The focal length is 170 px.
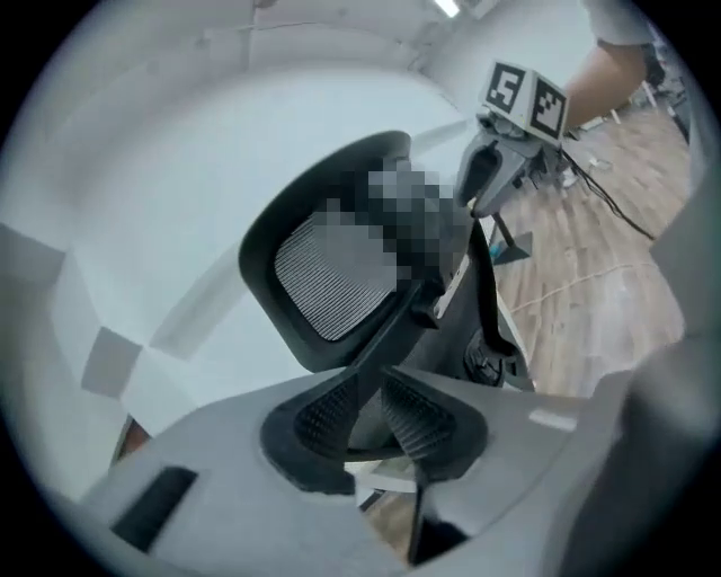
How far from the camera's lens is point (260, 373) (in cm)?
70.9

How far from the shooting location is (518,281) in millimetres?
1137

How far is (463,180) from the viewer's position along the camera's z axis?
0.685 feet

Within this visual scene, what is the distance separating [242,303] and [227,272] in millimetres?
172

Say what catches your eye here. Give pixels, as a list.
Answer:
- headrest (328, 282)

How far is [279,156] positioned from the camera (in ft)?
2.450

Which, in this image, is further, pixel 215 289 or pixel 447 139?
pixel 447 139

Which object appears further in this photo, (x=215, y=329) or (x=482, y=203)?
(x=215, y=329)

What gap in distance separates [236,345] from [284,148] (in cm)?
109.3

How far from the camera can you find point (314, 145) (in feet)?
2.765

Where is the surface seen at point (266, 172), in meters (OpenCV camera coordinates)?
(-0.498, -0.588, 0.710)

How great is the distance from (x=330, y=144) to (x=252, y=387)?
146.0 cm

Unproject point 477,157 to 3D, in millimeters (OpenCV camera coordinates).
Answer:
(166, -190, 184)

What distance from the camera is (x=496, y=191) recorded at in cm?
16.2

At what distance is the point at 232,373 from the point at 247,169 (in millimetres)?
1023

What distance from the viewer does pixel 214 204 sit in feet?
1.941

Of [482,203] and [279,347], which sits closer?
[482,203]

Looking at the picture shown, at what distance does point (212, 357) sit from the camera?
621 millimetres
